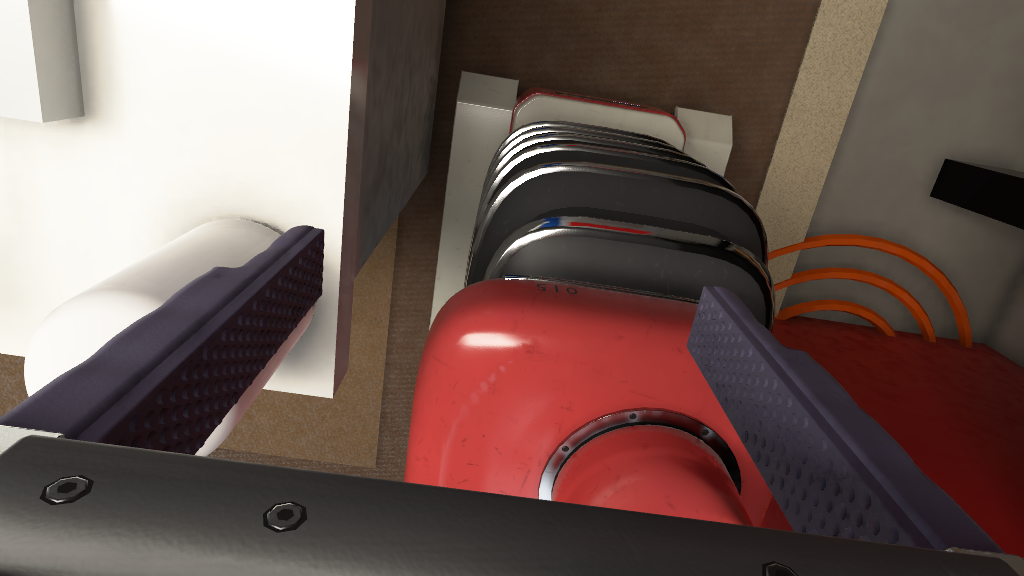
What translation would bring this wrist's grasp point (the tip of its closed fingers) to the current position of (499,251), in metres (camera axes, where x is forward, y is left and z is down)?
(0.419, 0.013, -0.039)

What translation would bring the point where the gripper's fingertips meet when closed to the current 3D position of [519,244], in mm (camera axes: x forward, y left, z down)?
(411, -8, -45)

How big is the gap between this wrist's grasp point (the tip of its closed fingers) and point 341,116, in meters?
0.267

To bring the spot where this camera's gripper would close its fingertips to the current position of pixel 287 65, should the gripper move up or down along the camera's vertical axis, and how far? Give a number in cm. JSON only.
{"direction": "up", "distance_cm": 14.9}

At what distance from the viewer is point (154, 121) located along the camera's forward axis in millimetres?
418

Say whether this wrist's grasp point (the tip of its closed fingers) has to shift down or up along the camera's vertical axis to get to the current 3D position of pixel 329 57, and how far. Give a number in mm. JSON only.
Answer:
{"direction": "up", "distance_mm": 154}

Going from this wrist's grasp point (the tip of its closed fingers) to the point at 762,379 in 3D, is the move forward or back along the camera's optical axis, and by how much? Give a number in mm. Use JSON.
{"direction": "back", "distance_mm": 53}

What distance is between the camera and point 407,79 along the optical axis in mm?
816

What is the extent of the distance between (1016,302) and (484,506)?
169.0cm

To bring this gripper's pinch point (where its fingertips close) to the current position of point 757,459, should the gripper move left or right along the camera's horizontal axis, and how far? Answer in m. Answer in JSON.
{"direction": "right", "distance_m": 0.062}

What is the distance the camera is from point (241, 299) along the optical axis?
142 millimetres

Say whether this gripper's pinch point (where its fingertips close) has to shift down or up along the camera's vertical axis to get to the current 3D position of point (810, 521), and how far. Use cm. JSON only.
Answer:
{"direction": "down", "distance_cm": 4.9}

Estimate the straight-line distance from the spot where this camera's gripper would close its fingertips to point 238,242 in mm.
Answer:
265

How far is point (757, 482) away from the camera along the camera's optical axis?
522mm

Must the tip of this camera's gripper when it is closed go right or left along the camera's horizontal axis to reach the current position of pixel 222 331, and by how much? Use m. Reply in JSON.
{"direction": "left", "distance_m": 0.063}

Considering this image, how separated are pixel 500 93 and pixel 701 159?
38.2 cm

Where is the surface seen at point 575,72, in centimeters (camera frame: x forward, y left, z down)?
(115.9, -12.2, -41.4)

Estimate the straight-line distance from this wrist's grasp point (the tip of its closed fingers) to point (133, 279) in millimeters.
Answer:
231

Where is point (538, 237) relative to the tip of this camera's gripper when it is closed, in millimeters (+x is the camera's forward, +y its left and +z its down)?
(408, -27, -52)

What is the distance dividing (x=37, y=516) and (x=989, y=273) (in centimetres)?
169.3
